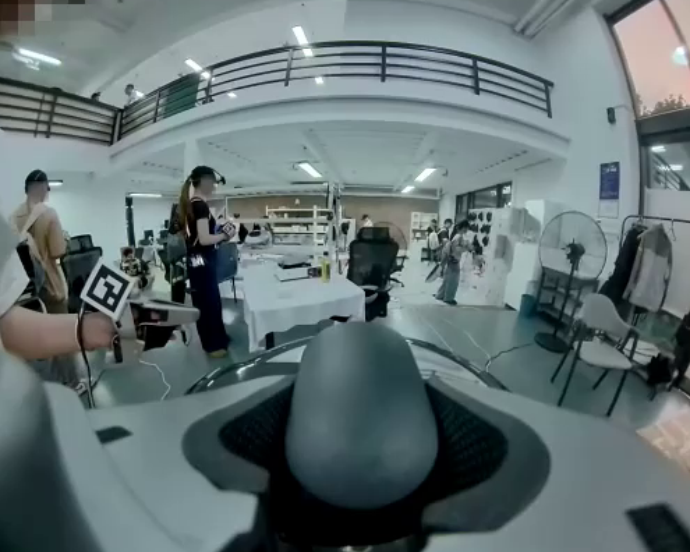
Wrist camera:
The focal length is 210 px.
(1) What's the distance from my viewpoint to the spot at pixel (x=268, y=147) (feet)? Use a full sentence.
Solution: The spot at pixel (x=268, y=147) appears at a camera distance of 11.9 feet.
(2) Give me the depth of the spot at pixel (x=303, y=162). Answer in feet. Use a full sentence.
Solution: The camera's distance to the spot at pixel (x=303, y=162) comes out to 12.8 feet.
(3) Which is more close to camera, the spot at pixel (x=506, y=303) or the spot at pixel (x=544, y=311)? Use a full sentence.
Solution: Depth-wise, of the spot at pixel (x=506, y=303) and the spot at pixel (x=544, y=311), the nearer is the spot at pixel (x=544, y=311).
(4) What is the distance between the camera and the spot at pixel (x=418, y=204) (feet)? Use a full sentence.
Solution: The spot at pixel (x=418, y=204) has a depth from the camera of 18.0 feet.
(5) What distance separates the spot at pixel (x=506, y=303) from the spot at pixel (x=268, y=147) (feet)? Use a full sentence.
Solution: From the spot at pixel (x=506, y=303) to the spot at pixel (x=268, y=147) it is 16.9 feet.
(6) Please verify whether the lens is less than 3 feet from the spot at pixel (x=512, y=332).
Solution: No
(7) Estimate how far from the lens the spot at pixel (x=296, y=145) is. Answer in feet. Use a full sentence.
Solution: The photo places the spot at pixel (x=296, y=145) at a depth of 11.9 feet.
